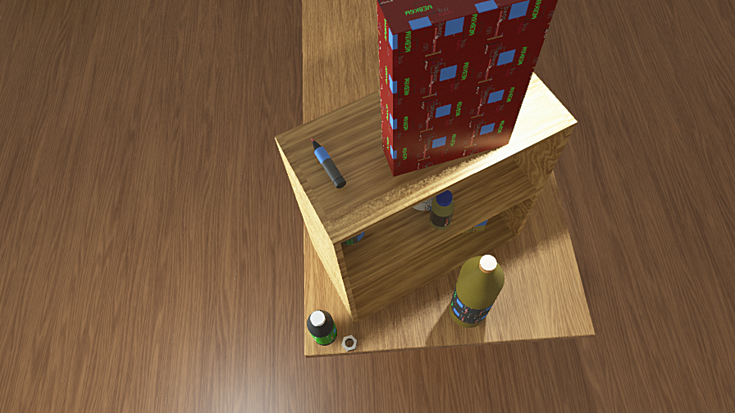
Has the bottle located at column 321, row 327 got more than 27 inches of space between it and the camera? Yes.
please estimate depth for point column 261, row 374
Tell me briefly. Roughly 73.8 inches from the viewpoint.
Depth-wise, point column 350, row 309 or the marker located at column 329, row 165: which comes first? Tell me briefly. The marker located at column 329, row 165.
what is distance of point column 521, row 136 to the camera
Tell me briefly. 35.6 inches from the camera.
